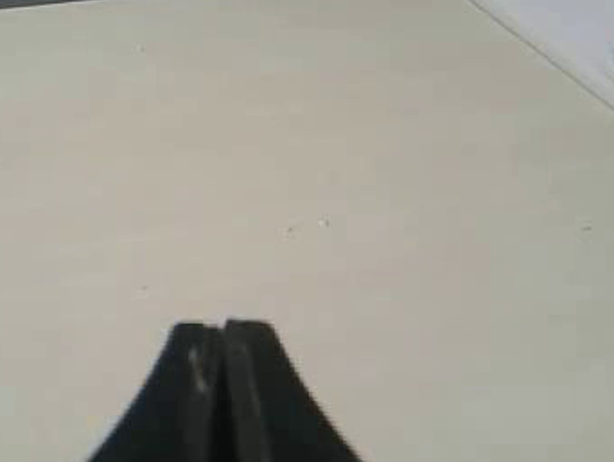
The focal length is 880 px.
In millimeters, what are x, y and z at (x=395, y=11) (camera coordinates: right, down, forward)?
(66, -163, 656)

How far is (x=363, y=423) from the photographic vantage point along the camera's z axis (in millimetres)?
348

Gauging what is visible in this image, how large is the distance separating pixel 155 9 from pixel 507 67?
257mm

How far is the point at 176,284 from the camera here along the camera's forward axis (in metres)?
0.404

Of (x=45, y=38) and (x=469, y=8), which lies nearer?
(x=45, y=38)

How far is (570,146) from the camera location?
514 mm

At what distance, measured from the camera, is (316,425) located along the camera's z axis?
0.300 ft

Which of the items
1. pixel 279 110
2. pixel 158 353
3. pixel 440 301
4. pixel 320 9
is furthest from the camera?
pixel 320 9

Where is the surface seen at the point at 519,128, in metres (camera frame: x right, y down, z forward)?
(0.124, -0.060, 0.528)

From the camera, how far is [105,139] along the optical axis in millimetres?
501

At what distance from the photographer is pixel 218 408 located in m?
0.094

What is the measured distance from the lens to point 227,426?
0.307 feet

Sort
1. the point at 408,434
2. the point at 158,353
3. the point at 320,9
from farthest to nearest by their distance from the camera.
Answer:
the point at 320,9, the point at 158,353, the point at 408,434

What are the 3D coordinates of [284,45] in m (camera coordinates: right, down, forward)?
(-0.015, -0.128, 0.604)

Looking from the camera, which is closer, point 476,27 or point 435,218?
point 435,218

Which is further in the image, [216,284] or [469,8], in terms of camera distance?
[469,8]

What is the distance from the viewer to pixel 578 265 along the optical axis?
430 mm

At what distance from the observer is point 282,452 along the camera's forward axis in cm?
8.6

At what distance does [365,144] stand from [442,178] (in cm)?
5.1

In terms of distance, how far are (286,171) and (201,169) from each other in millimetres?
46

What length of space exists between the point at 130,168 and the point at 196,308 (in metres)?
0.118

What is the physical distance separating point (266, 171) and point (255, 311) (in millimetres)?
111

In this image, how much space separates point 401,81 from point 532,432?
0.278 meters
